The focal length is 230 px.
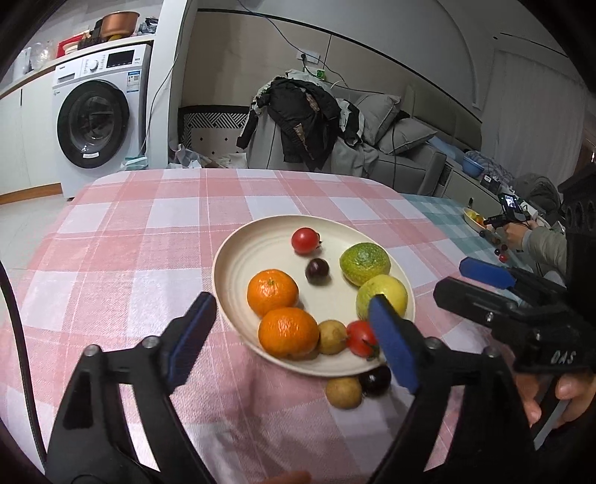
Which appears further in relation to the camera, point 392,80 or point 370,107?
point 392,80

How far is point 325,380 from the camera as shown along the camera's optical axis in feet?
0.578

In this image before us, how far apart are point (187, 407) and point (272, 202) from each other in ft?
1.074

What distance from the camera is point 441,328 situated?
0.698 ft

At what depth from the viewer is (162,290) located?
217 millimetres

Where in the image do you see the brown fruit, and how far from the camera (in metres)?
(344, 392), 0.146 metres

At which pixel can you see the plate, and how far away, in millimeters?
(231, 261), 254 millimeters

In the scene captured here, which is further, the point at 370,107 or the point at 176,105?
the point at 370,107

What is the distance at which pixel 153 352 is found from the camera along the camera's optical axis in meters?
0.065

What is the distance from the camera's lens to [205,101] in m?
1.757

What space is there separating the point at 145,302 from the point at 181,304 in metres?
0.042

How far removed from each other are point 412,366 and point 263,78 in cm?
233.0

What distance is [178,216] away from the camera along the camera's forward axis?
1.067 feet

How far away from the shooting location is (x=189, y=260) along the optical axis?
0.263 metres

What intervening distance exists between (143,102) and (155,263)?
129.3 centimetres

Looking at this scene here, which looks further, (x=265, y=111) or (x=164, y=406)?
(x=265, y=111)

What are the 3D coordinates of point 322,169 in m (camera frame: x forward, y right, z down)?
(1.325, 0.180, -0.386)

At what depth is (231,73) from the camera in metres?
1.669

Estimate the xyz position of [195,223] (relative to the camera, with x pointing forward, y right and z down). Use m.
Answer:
(0.320, -0.145, -0.016)
